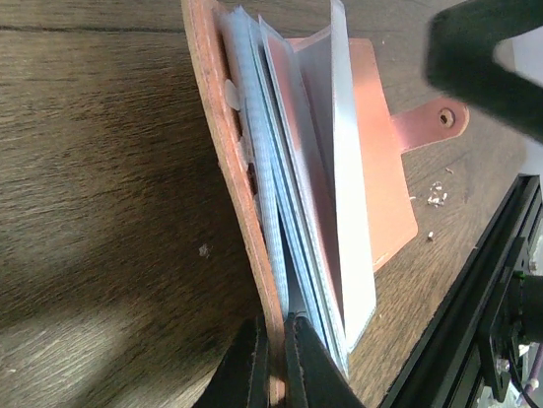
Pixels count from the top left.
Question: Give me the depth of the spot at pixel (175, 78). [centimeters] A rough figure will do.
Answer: 11 centimeters.

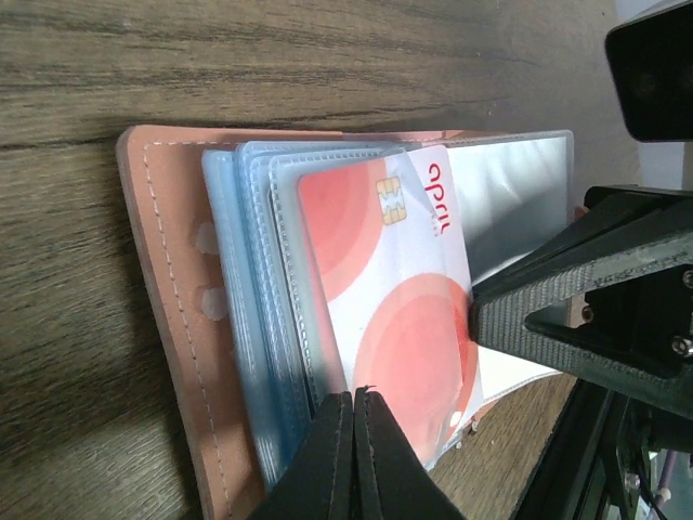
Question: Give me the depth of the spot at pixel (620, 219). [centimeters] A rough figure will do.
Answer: 14 centimeters.

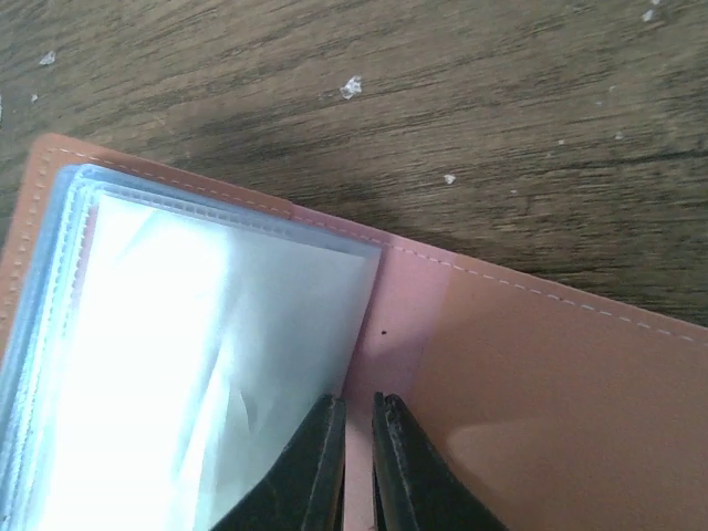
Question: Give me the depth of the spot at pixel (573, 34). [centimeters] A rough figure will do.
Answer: 9 centimeters.

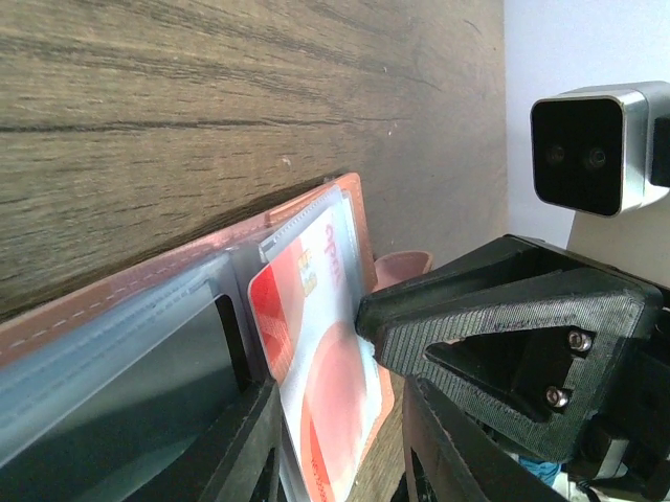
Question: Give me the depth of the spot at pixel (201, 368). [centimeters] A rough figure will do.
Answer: 8 centimeters.

